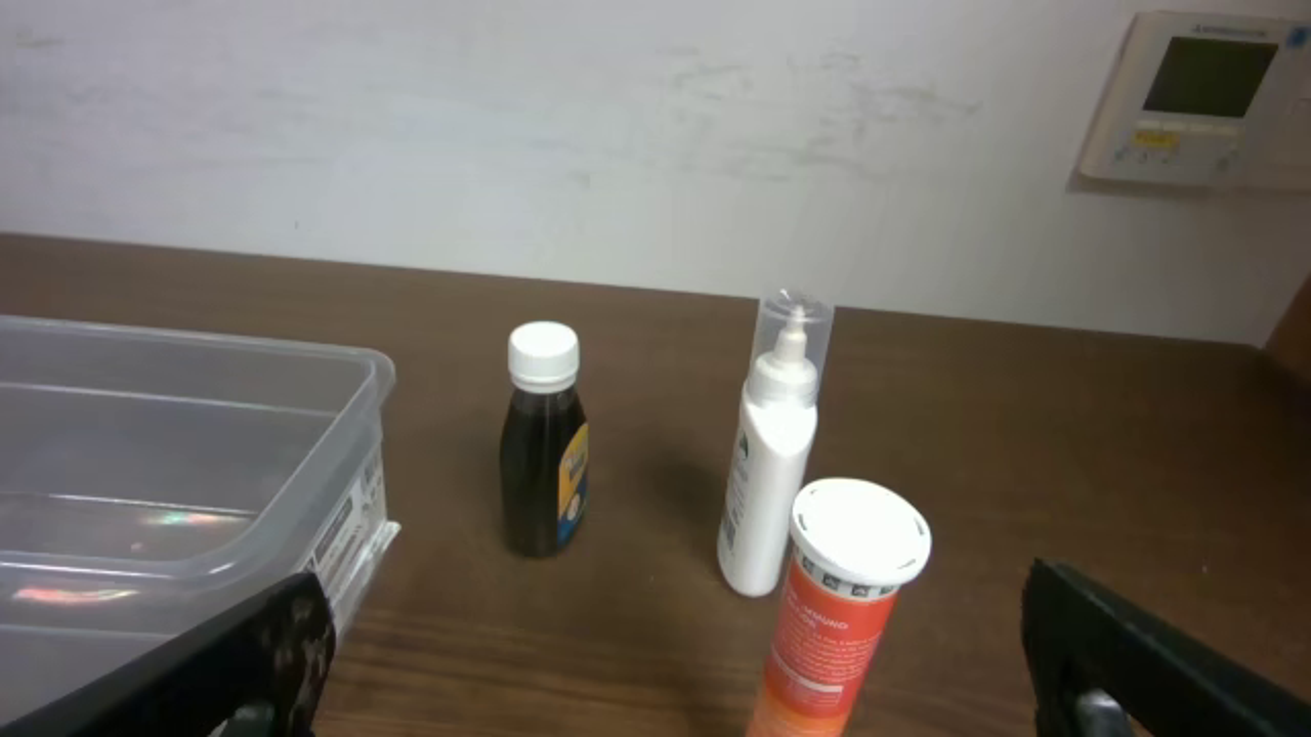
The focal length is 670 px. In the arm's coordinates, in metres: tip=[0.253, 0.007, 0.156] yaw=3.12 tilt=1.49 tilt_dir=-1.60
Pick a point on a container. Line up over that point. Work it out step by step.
Container: at (193, 441)
Spot straight below the gripper: below the picture
Offset right in the picture ≈ -0.207 m
Offset up in the picture ≈ 0.189 m
Picture right, in the arm's axes = (cos(yaw), sin(yaw)) = (cos(3.12), sin(3.12)) = (-1.000, 0.022)
Picture up, in the arm's axes = (-sin(yaw), cos(yaw)) = (-0.022, -1.000)
Move = offset right × picture right + offset up × picture up = -0.207 × (-1.000, 0.022) + 0.189 × (-0.022, -1.000) = (0.203, -0.194) m
Target = tip + move = (0.253, 0.007) + (0.203, -0.194) = (0.456, -0.187) m
Length of the move = √(0.203² + (-0.194)²) = 0.281 m
Lined up already (within 0.02 m)? 0.281 ≥ 0.02, so no
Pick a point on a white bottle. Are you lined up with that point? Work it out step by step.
White bottle: at (781, 389)
Spot straight below the gripper: below the picture
Offset right in the picture ≈ 0.058 m
Offset up in the picture ≈ 0.165 m
Picture right, in the arm's axes = (cos(yaw), sin(yaw)) = (cos(3.12), sin(3.12)) = (-1.000, 0.022)
Picture up, in the arm's axes = (-sin(yaw), cos(yaw)) = (-0.022, -1.000)
Move = offset right × picture right + offset up × picture up = 0.058 × (-1.000, 0.022) + 0.165 × (-0.022, -1.000) = (-0.062, -0.164) m
Target = tip + move = (0.253, 0.007) + (-0.062, -0.164) = (0.191, -0.157) m
Length of the move = √((-0.062)² + (-0.164)²) = 0.175 m
Lined up (within 0.02 m)? 0.175 ≥ 0.02, so no
